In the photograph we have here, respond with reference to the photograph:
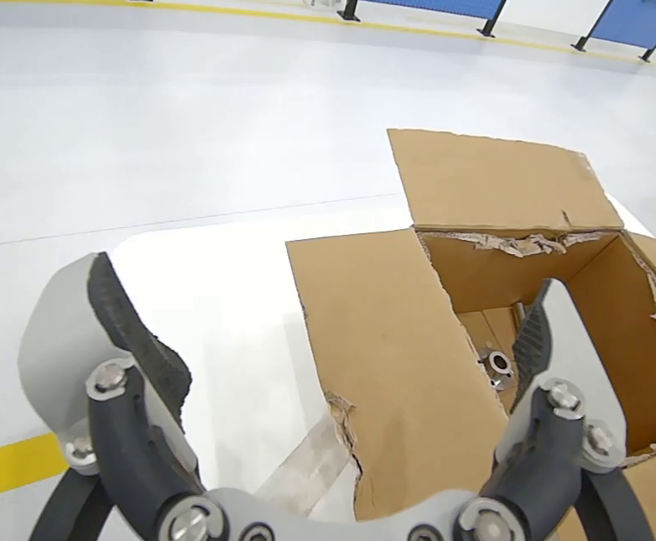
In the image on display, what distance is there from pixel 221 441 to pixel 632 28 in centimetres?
541.6

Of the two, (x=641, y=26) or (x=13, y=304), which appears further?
(x=641, y=26)

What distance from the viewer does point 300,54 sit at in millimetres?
2343

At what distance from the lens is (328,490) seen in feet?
1.169

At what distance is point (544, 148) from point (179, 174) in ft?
4.349

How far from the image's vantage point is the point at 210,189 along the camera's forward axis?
1.492 m

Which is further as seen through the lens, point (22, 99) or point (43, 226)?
point (22, 99)

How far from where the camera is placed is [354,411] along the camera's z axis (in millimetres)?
256

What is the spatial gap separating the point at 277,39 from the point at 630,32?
3887 millimetres

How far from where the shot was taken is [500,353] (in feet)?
1.603

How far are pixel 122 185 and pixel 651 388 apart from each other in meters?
1.525

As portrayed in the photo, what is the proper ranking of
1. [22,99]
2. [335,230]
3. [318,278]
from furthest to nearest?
[22,99], [335,230], [318,278]

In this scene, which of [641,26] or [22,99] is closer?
[22,99]

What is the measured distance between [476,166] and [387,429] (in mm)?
298

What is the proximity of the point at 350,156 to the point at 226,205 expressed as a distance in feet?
2.141

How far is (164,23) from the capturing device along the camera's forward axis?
2.199m

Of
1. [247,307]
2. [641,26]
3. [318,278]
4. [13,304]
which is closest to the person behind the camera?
[318,278]

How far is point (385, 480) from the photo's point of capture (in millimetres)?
236

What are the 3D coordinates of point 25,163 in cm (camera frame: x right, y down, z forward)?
(-104.8, -36.9, 136.5)

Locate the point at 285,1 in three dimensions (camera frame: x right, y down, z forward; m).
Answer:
(-0.292, -1.850, 2.687)

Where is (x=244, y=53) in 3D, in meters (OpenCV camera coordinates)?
(-0.462, -1.200, 2.185)

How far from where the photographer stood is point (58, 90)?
1.645 metres

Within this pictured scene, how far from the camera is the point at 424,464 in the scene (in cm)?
24.4
